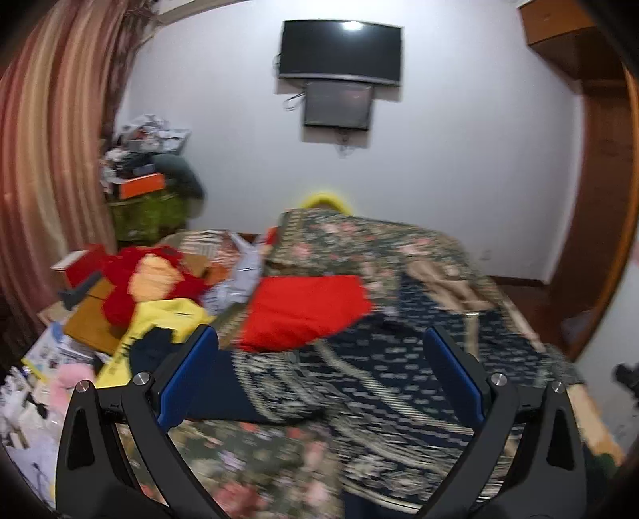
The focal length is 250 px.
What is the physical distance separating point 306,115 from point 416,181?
0.789 metres

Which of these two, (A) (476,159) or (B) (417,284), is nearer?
(B) (417,284)

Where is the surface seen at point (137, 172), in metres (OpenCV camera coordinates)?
(-1.031, -0.481, 1.038)

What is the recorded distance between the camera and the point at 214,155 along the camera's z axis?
1.438 metres

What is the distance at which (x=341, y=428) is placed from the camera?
10.46 inches

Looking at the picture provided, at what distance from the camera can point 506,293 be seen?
1.527 meters

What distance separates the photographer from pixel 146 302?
0.415 metres

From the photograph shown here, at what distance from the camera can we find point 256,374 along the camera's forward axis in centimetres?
33.8

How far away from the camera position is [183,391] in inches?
2.79

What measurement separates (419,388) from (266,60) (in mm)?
1721

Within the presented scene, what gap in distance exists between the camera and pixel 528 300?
144.0 cm

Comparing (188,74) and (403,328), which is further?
(188,74)

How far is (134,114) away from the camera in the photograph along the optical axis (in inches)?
50.63

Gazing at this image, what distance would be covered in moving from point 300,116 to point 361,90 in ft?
1.311

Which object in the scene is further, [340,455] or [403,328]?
[403,328]

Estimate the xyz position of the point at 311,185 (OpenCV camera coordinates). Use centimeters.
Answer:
(-5.2, -45.0, 149.4)

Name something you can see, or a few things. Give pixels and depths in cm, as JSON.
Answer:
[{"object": "folded red cloth", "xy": [304, 309], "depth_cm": 46.2}, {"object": "floral bedcover", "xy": [255, 459], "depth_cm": 20.9}]

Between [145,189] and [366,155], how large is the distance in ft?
4.329
